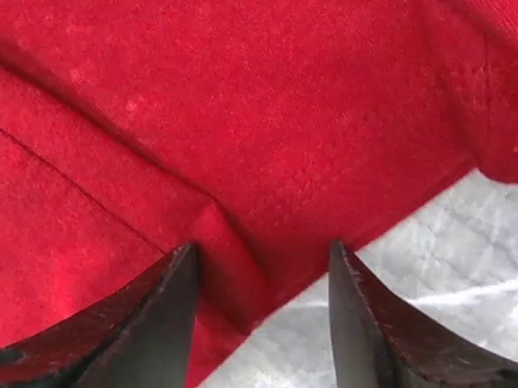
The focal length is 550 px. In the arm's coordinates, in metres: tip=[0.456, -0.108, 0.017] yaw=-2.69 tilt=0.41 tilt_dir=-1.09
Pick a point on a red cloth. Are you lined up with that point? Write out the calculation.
Red cloth: pixel (98, 59)
Spot straight below the gripper: (261, 255)
Error right in the picture ≈ -0.036 m
Error up in the picture ≈ 0.053 m
Picture right, in the arm's axes = (cos(yaw), sin(yaw)) = (cos(-2.69), sin(-2.69)) = (-0.900, -0.436)
Picture up, in the arm's axes = (-sin(yaw), cos(yaw)) = (0.436, -0.900)
Move = error right * picture right + error up * picture up = -0.036 * (-0.900, -0.436) + 0.053 * (0.436, -0.900) = (0.056, -0.032) m
Goal = tip + move = (0.456, -0.108) + (0.056, -0.032) = (0.512, -0.140) m
Length of the move = sqrt(0.056^2 + (-0.032)^2) = 0.064 m
Lined up (within 0.02 m)? 0.064 >= 0.02, so no
